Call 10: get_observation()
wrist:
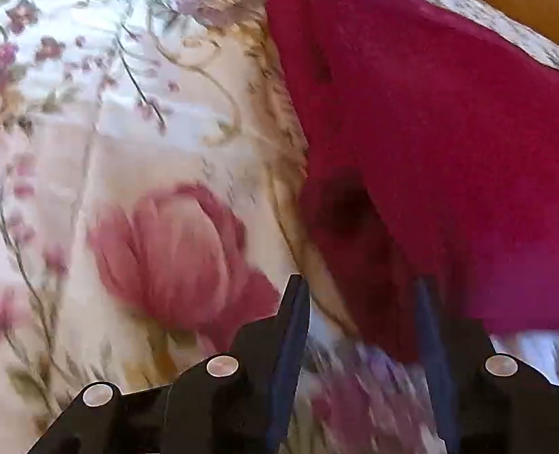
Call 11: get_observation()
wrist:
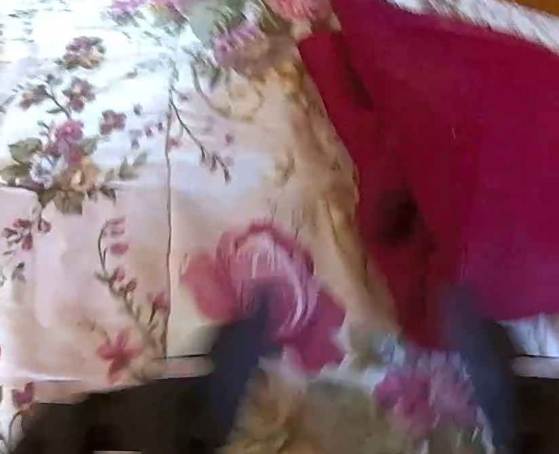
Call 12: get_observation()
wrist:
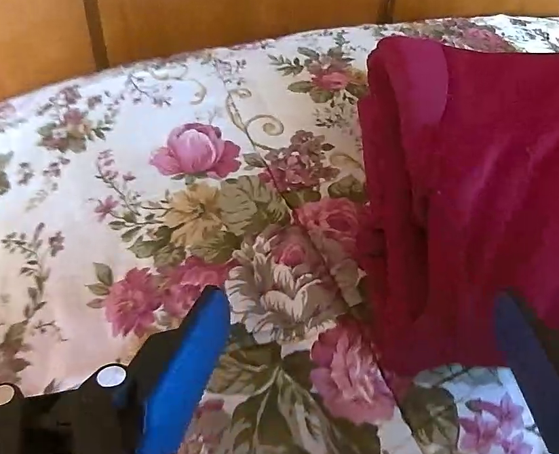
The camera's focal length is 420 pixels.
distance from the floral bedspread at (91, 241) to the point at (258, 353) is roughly 5.2in
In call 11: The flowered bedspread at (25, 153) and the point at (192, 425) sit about 7.0in from each other.
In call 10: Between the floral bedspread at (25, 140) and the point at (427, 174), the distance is 6.2in.
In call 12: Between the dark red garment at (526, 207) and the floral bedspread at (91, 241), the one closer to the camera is the dark red garment.
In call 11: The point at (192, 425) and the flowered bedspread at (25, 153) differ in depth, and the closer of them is the point at (192, 425).
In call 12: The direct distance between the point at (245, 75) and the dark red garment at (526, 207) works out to 11.2in.
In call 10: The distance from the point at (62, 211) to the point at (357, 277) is 4.2in.
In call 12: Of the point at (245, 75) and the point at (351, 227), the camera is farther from the point at (245, 75).
